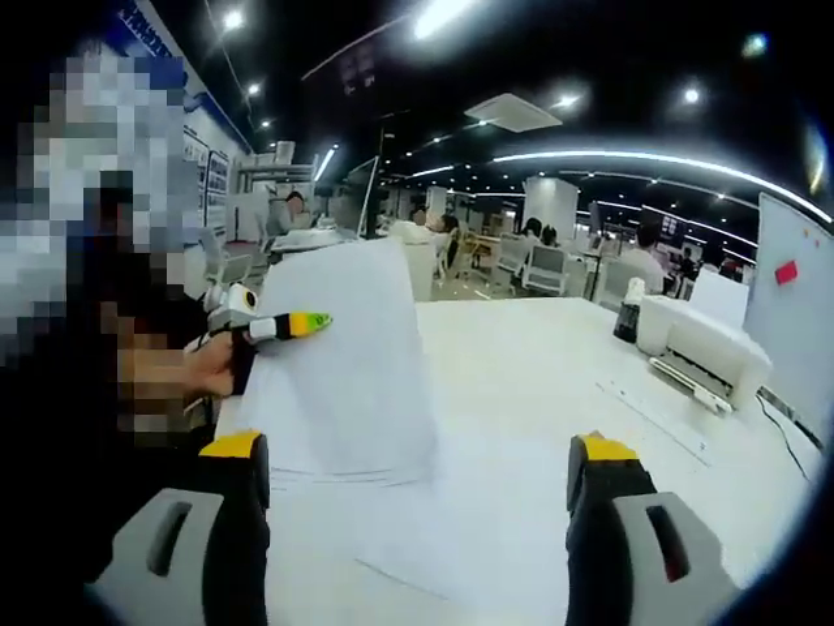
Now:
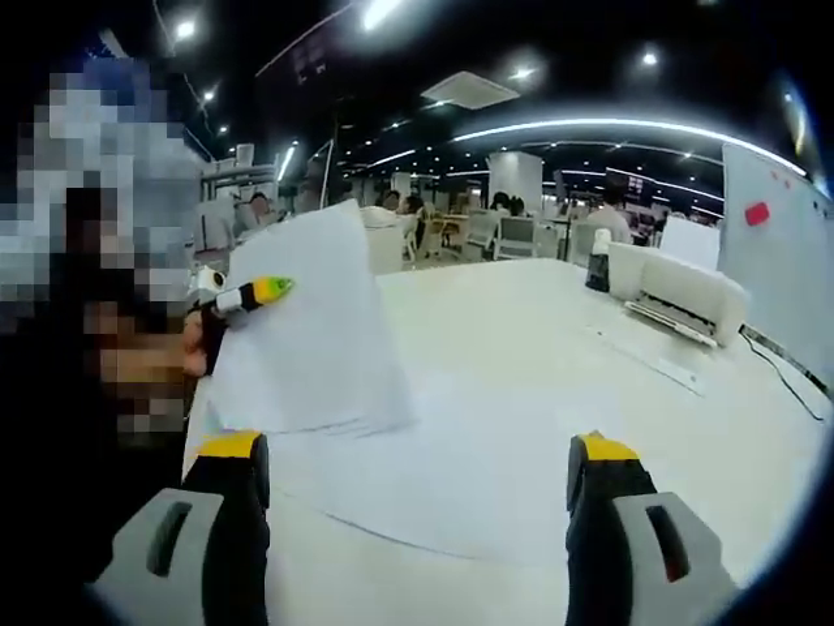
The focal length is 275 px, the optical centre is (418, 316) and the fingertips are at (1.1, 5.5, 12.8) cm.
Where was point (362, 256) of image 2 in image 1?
[405, 299]
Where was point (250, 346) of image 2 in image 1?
[281, 377]
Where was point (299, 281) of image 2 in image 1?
[336, 316]
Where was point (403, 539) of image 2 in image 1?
[419, 585]
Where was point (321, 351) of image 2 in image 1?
[355, 396]
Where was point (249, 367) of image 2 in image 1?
[279, 399]
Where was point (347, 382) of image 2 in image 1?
[379, 431]
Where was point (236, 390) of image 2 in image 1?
[263, 420]
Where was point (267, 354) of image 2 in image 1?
[299, 389]
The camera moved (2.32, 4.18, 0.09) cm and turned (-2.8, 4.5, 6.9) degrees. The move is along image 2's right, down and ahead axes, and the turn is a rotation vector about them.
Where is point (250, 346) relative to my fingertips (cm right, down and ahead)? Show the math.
Same point in image 1: (281, 377)
Lens distortion: too large to triangulate
Estimated depth: about 27.2 cm
Right of the camera: about -19.2 cm
Down from the camera: about 3.4 cm
From the fingertips = (right, down, depth) - fingertips = (-19.2, 3.4, 27.2) - (1.1, 5.5, 12.8) = (-20.3, -2.1, 14.4) cm
Is that point where the fingertips would close? no
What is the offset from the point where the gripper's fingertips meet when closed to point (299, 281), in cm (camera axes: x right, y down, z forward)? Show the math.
Same point in image 1: (336, 316)
Lens distortion: too large to triangulate
Estimated depth: about 30.7 cm
Right of the camera: about -14.4 cm
Down from the camera: about -4.3 cm
From the fingertips = (right, down, depth) - fingertips = (-14.4, -4.3, 30.7) - (1.1, 5.5, 12.8) = (-15.5, -9.8, 17.9) cm
Is that point where the fingertips would close? no
